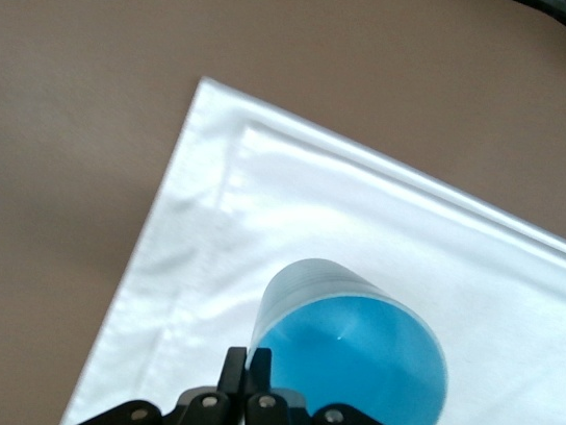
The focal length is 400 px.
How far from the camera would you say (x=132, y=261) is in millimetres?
305

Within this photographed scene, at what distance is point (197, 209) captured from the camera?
30.8cm

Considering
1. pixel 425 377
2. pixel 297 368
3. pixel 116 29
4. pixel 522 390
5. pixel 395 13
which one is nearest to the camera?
pixel 425 377

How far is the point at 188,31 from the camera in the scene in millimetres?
302

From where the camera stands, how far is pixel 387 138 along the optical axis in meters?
0.323

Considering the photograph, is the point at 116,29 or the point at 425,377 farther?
the point at 116,29

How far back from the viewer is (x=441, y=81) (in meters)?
0.324

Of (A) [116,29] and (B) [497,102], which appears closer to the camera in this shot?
(A) [116,29]

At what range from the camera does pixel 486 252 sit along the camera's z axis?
335 millimetres

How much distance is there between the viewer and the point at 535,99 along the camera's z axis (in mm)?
334

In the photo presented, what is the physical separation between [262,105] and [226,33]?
59 millimetres

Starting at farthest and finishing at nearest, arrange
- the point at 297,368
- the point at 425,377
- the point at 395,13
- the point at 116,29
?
the point at 395,13, the point at 116,29, the point at 297,368, the point at 425,377

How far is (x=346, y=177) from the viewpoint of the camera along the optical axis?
0.318 metres

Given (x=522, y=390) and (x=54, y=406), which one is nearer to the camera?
(x=54, y=406)

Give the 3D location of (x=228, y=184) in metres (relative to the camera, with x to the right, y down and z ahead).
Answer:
(-0.042, -0.021, 0.309)

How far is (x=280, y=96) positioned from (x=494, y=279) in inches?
9.13

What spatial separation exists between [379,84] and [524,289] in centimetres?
21.1

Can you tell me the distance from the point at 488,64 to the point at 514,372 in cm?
26.0

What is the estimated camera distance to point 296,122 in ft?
1.020

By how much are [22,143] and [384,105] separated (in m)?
0.275

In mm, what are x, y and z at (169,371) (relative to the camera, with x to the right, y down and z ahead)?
(-90, 126, 312)

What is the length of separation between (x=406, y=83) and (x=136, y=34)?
208 millimetres

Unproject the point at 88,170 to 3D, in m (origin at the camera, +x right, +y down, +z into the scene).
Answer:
(-0.146, -0.031, 0.299)
